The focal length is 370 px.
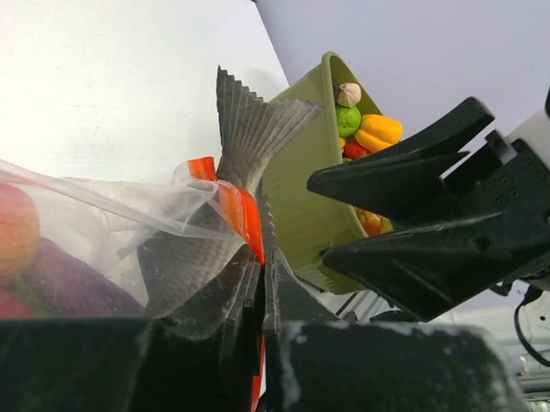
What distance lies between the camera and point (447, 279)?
0.202 metres

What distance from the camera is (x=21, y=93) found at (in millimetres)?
347

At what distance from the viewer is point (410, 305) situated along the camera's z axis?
22.0cm

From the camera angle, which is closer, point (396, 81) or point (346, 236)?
point (346, 236)

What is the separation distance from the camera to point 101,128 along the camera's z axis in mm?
406

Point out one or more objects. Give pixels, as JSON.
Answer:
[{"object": "olive-green tub", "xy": [298, 189]}]

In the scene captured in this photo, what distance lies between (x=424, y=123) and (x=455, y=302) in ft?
2.194

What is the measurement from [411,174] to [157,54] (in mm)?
426

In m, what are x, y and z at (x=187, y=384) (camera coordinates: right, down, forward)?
(-0.011, 0.023, 0.048)

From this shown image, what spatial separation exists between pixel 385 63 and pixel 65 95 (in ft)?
2.126

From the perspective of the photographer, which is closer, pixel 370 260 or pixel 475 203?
pixel 370 260

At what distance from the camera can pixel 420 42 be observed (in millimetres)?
763

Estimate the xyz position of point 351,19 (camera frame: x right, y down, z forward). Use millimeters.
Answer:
(168, -408, 814)

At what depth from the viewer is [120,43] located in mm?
475

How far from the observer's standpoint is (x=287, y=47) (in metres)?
0.892

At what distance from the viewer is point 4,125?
0.325 metres

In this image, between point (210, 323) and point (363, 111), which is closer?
point (210, 323)

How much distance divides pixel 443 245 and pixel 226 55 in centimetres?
60.3
